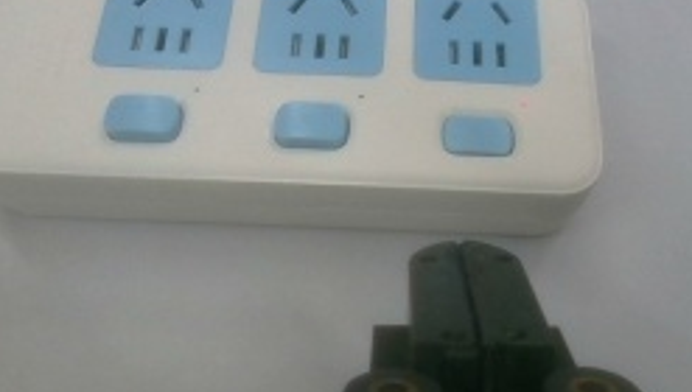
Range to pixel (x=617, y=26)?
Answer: Around 8.1 inches.
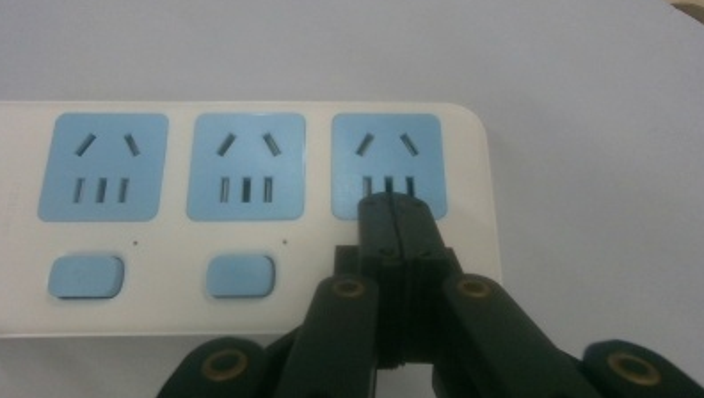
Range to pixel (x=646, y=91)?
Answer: Around 6.4 inches.
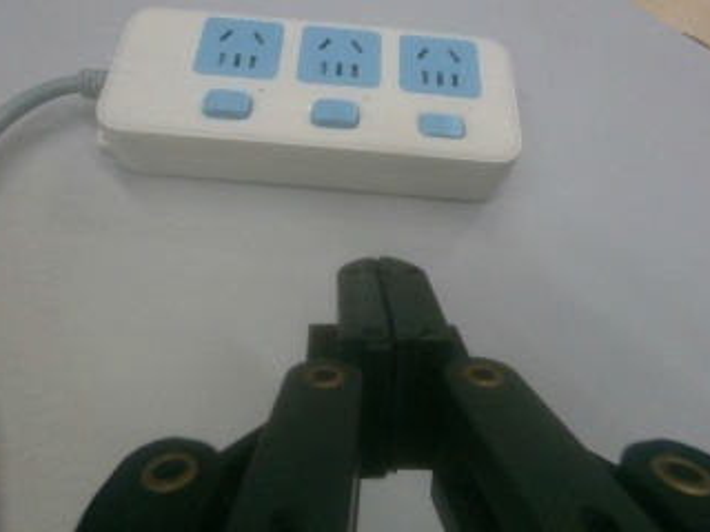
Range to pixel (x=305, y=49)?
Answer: Around 8.0 inches.
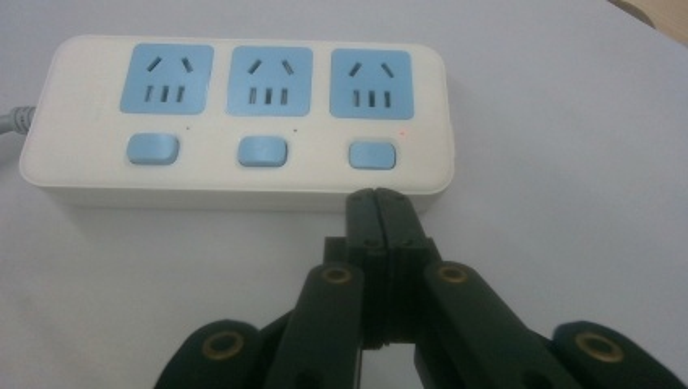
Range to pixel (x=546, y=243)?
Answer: Around 6.3 inches.
